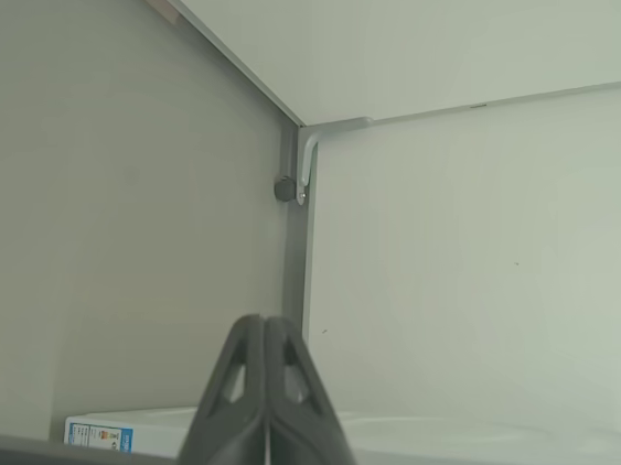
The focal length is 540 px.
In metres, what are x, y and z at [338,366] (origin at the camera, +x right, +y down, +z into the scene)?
(0.058, 0.276, 1.102)

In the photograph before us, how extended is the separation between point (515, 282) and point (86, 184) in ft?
2.427

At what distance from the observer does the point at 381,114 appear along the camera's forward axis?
1.195 meters

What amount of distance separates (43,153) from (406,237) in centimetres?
70.6

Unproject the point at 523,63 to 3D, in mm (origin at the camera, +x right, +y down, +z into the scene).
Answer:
(369, -293, 991)

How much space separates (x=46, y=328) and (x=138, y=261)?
0.651 feet

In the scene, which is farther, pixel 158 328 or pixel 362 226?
pixel 362 226

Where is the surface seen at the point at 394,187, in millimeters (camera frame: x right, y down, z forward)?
(173, -91, 1149)

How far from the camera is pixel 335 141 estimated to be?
4.074 ft

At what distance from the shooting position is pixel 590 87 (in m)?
1.026

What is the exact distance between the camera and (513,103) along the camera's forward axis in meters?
1.083

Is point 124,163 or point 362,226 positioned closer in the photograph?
point 124,163

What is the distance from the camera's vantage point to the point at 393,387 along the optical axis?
40.99 inches

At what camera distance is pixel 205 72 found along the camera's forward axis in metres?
1.004

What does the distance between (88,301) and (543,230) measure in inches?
30.43

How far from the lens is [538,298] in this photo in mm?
968

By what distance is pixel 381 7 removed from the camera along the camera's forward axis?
35.06 inches

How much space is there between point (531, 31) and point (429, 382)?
0.625 metres

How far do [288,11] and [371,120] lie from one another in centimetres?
36.4

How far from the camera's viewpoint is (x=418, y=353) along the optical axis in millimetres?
1035
